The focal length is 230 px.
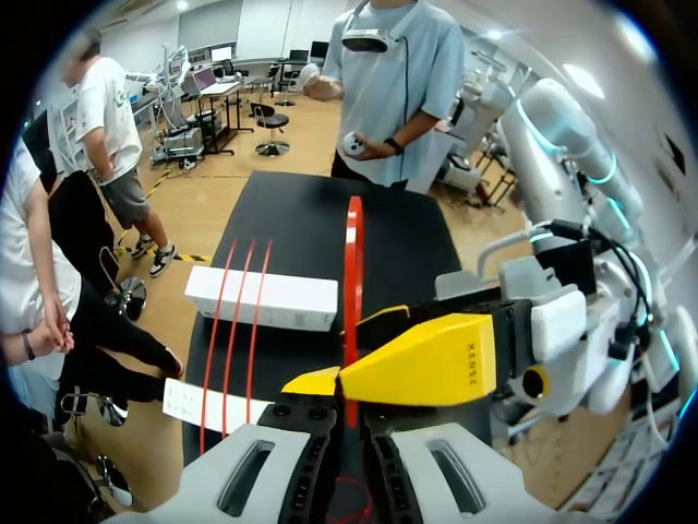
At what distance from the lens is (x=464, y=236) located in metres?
2.022

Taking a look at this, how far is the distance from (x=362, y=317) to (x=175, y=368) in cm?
115.1

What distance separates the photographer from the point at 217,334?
0.403 metres

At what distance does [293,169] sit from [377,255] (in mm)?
1756

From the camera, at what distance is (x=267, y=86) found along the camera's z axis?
3223 mm

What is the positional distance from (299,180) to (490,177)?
340.6cm

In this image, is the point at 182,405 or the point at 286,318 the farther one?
the point at 286,318

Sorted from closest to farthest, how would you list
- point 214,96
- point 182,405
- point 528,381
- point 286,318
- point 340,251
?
point 528,381 < point 182,405 < point 286,318 < point 340,251 < point 214,96

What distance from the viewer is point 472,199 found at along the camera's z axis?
2.429 m

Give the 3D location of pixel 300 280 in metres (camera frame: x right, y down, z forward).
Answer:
(-0.095, 0.018, 0.399)

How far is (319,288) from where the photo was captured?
39.7cm

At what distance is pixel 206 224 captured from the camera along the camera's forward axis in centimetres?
146.0

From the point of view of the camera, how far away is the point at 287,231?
587 millimetres

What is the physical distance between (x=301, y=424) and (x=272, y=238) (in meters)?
0.560

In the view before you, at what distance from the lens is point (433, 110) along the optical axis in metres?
0.550

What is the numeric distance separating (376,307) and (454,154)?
2.425 m

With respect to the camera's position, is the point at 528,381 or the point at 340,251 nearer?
the point at 528,381

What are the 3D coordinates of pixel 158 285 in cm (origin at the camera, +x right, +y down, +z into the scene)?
(-131.2, 10.6, 113.6)

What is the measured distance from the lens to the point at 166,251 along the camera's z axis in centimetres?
121.5

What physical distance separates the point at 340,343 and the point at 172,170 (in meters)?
2.556

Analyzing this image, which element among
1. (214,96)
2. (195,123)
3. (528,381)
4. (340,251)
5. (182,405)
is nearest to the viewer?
(528,381)

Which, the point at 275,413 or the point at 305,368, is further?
the point at 305,368

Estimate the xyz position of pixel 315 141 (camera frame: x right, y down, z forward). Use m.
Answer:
(-0.446, -1.483, 2.354)
